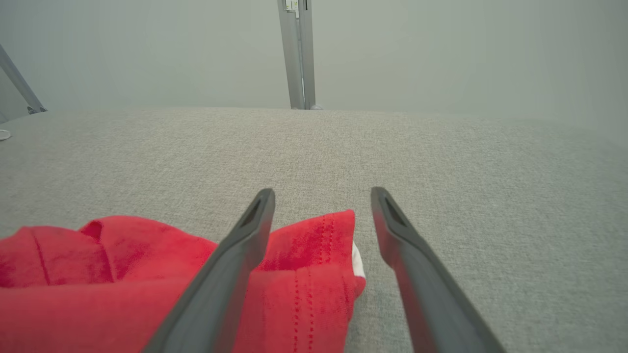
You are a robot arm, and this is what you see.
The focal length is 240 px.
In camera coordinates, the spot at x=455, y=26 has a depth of 502 mm.
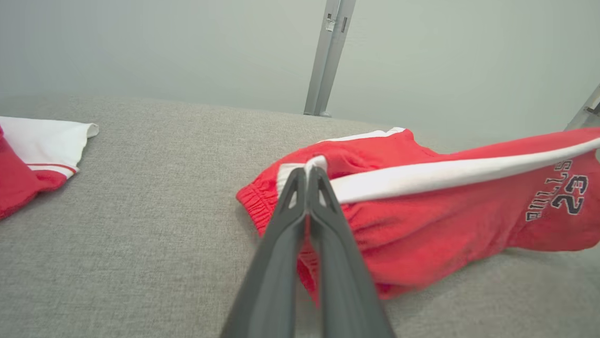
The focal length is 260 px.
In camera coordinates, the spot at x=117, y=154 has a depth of 258 mm.
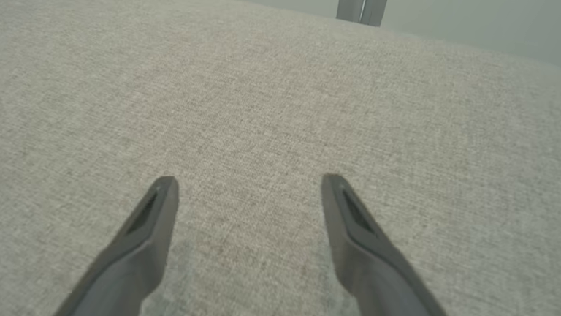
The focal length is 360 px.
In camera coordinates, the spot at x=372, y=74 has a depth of 216 mm.
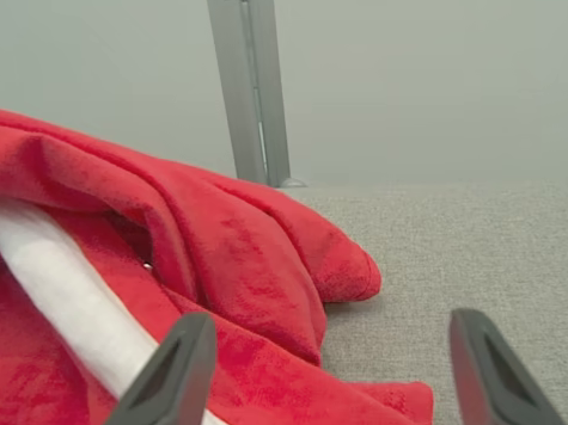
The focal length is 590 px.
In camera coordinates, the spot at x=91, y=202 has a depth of 188 mm.
